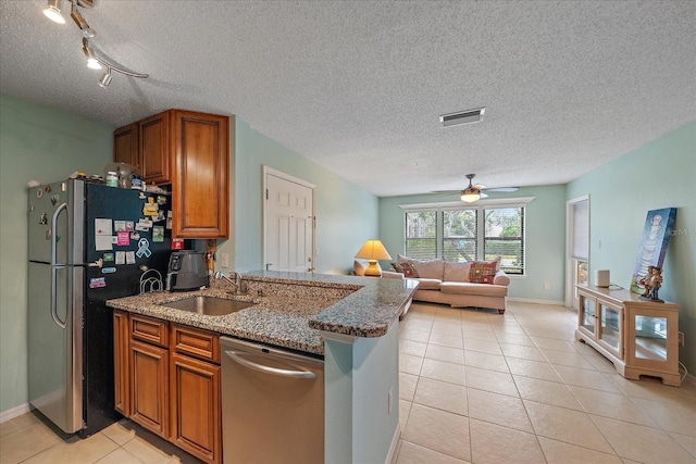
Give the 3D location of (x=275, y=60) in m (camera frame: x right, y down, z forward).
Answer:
(-0.42, -1.00, 1.50)

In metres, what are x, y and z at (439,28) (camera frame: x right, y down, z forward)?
(0.45, -1.00, 1.27)

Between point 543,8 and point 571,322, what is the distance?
445 centimetres

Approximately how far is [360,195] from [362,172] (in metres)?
1.17

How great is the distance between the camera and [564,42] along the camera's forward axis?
1341 millimetres

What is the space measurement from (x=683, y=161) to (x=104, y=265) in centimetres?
481

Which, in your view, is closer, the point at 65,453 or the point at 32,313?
the point at 65,453

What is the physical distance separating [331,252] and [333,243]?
15cm

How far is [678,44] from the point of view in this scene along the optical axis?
1335mm

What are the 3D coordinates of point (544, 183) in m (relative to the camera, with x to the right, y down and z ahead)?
(3.69, -0.92, 4.86)

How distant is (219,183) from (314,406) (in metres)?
1.89

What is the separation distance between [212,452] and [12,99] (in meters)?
2.77

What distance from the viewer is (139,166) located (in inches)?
88.1

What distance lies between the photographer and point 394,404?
5.37ft

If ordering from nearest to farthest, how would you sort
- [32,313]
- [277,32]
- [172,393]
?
[277,32] < [172,393] < [32,313]

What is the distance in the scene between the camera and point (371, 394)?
1212 mm

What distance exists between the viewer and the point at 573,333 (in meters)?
3.47

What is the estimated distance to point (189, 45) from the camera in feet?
4.53

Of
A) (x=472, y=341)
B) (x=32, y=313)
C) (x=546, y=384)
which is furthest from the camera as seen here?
(x=472, y=341)

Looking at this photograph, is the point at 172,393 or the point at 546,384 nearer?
the point at 172,393

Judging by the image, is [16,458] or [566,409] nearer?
[16,458]

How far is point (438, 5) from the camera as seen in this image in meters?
1.14

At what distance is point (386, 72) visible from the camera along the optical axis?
63.2 inches
